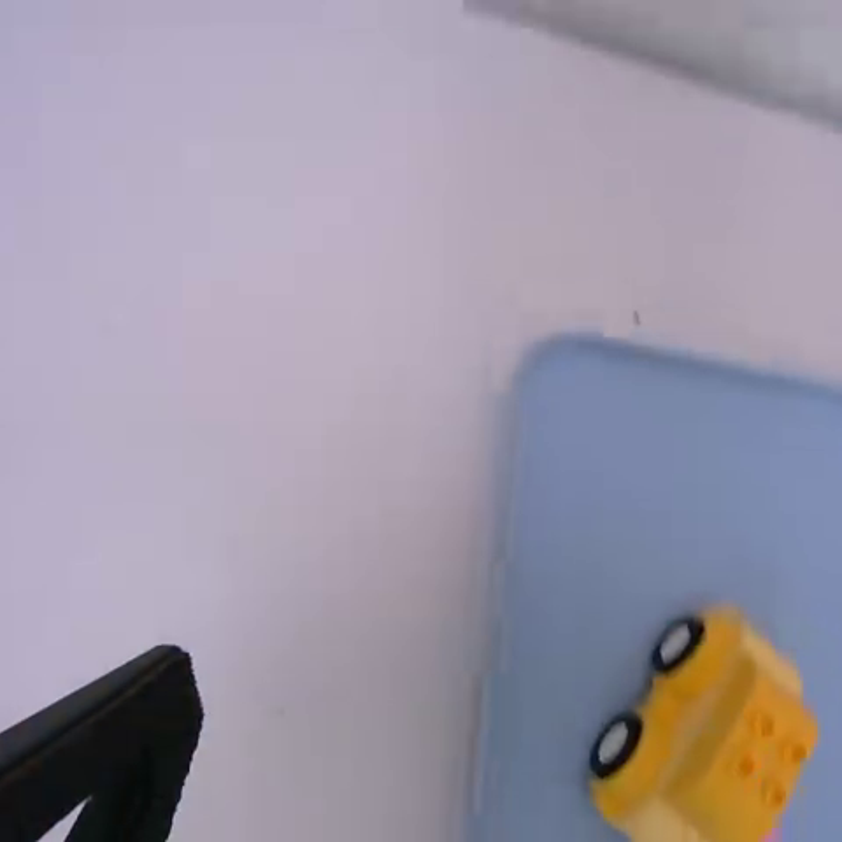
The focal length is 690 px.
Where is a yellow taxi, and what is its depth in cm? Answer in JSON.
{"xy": [706, 714], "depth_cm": 26.8}
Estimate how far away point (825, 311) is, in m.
0.394
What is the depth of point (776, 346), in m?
0.376
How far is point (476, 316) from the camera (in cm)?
32.7
